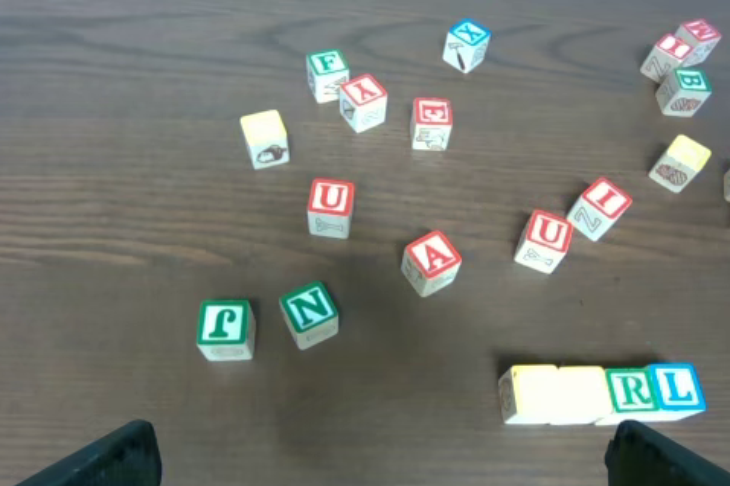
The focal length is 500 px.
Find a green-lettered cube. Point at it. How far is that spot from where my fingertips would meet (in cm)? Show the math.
Where the fingertips would meet: pixel (374, 449), depth ~ 9.5 cm
Green-lettered cube: pixel (226, 325), depth ~ 30.4 cm
Forward = object depth - fingertip depth = 30.4 - 9.5 = 20.9 cm
Right of the fingertips ~ -9.3 cm
Down from the fingertips ~ -0.3 cm
Total distance = sqrt(forward**2 + right**2 + down**2) = sqrt(20.9**2 + (-9.3)**2 + (-0.3)**2) = 22.9 cm
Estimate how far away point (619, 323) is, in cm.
35.8
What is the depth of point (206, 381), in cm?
31.7
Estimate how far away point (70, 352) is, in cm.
31.9
